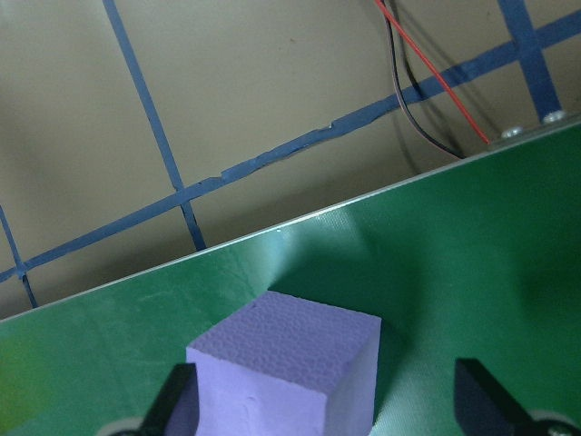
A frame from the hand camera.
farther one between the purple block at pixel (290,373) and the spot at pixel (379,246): The spot at pixel (379,246)
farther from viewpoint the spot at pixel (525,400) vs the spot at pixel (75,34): The spot at pixel (75,34)
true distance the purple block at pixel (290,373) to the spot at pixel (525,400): 3.7 inches
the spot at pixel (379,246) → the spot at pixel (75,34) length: 12.3 inches
